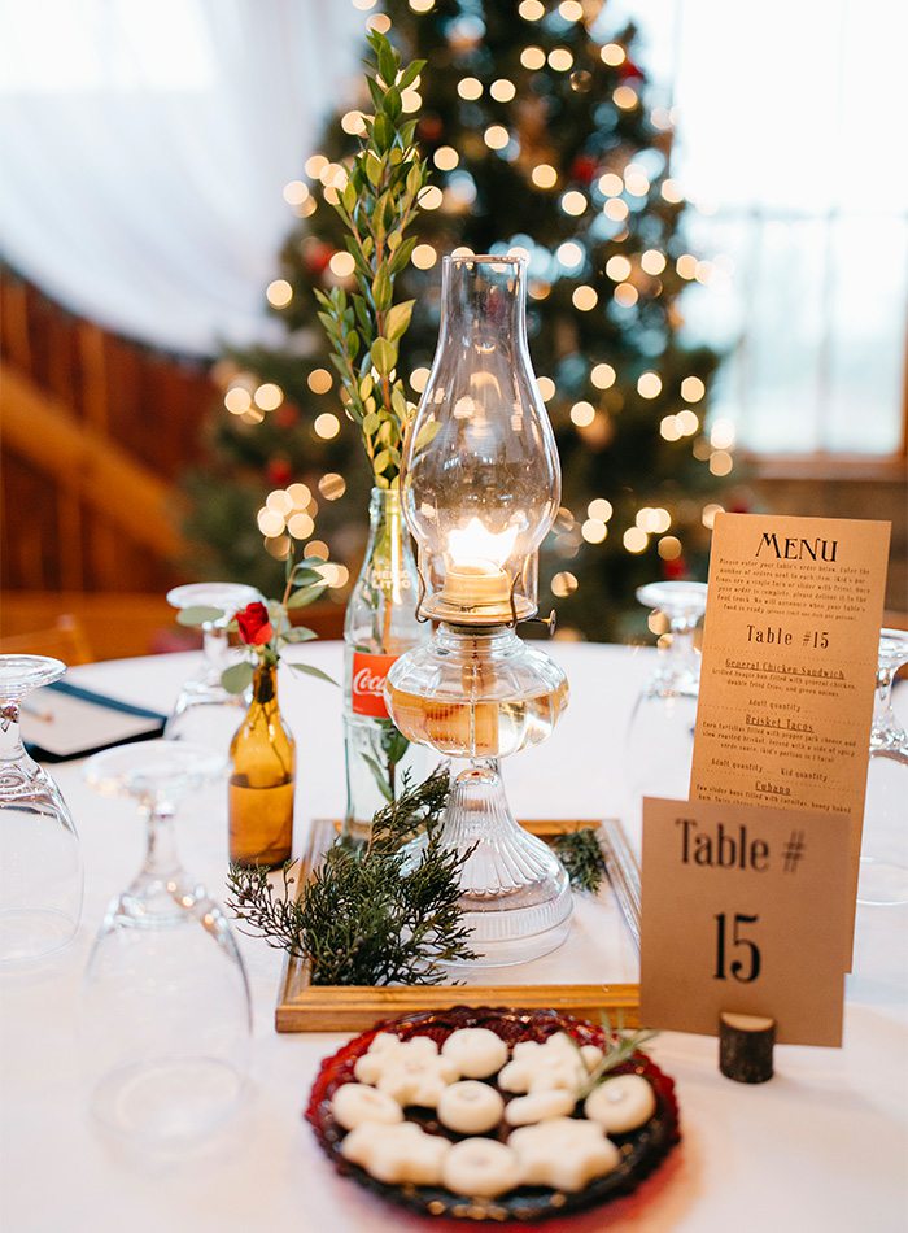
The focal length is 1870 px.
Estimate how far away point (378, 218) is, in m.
1.290
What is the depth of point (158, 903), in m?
0.986
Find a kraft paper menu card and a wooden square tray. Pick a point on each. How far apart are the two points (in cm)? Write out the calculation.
Kraft paper menu card: at (791, 665), depth ≈ 115.2 cm
Wooden square tray: at (418, 998), depth ≈ 110.8 cm
Gap in the image plane ≈ 30.3 cm
Depth gap = 115.2 - 110.8 = 4.4 cm
Straight-line distance = sqrt(gap in the image plane^2 + depth gap^2) = sqrt(30.3^2 + 4.4^2) = 30.6 cm
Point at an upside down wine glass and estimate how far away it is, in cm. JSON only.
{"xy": [164, 971], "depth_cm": 99.7}
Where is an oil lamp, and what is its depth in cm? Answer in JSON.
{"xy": [484, 598], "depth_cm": 122.0}
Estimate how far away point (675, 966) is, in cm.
105.3
